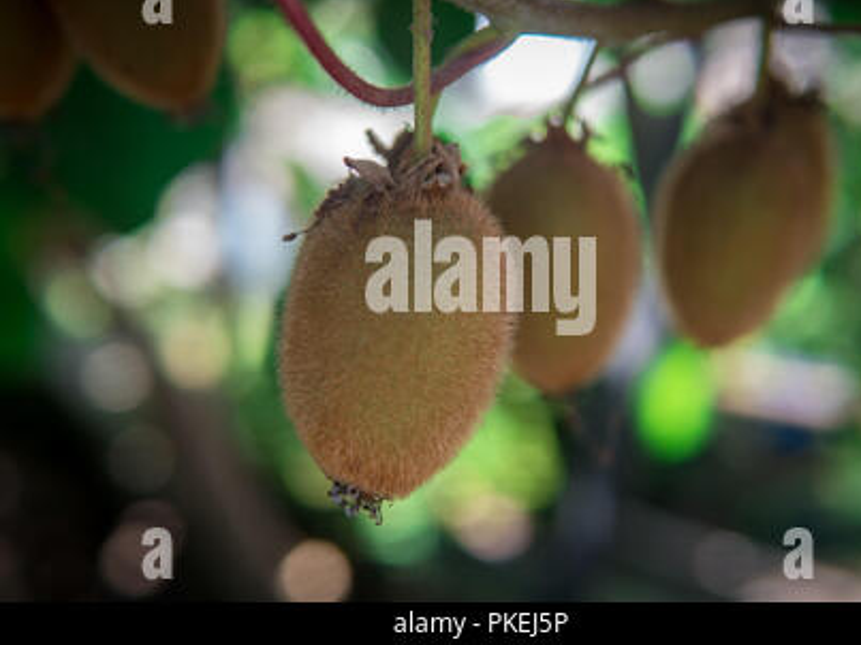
camera range to the kiwi stem seen at (580, 86) ... 35.9 cm
camera range to the fuzzy brown kiwi seen at (387, 357) ... 29.7 cm
camera range to point (520, 206) ... 36.2 cm
camera range to point (385, 441) ... 29.7 cm
camera range to point (817, 139) ... 40.1 cm
camera range to point (436, 257) ... 29.8 cm
est. distance the kiwi stem seen at (580, 86) to the fuzzy brown kiwi seen at (387, 357) ... 9.4 cm
